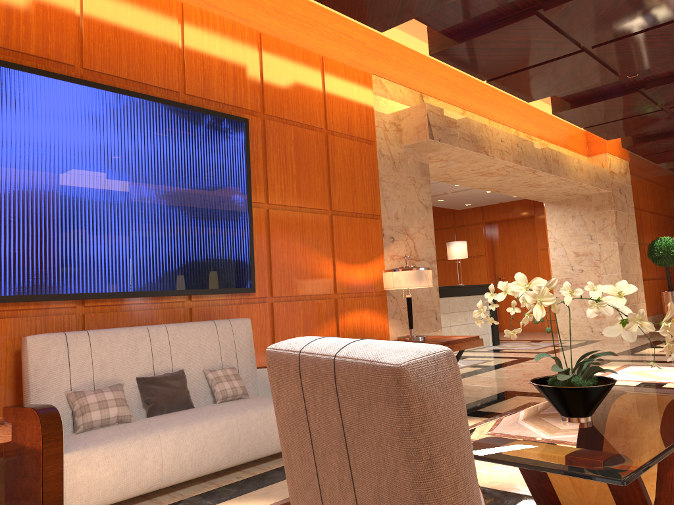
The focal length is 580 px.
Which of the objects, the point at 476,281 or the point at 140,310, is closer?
the point at 140,310

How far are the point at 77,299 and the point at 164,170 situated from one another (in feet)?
3.64

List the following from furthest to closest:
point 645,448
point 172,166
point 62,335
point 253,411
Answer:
point 172,166 → point 253,411 → point 62,335 → point 645,448

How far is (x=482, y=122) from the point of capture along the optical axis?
8231 mm

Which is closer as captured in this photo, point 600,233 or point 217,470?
point 217,470

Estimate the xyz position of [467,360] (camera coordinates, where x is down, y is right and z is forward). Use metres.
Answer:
(1.99, 1.99, 8.88)

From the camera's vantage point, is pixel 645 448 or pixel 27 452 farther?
pixel 27 452

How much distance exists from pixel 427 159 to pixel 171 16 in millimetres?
3566

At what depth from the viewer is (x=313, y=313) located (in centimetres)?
525

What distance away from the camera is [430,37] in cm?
553

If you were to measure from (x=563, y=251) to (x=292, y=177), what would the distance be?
26.2 ft

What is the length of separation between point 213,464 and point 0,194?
6.63 ft

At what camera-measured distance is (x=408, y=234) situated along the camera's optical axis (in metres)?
6.56

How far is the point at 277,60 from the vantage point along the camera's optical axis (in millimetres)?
5307

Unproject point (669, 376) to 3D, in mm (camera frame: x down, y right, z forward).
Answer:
(1593, 3589, 6303)

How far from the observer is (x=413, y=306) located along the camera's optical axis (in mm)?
6459

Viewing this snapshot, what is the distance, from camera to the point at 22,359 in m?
3.26

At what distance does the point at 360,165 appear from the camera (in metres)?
6.01

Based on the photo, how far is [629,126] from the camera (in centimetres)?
848

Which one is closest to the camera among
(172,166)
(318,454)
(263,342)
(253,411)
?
(318,454)

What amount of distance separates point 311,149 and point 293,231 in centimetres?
85

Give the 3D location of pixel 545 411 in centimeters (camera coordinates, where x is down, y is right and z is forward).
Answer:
(81, 92, 258)

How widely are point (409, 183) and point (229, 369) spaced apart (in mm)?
3433
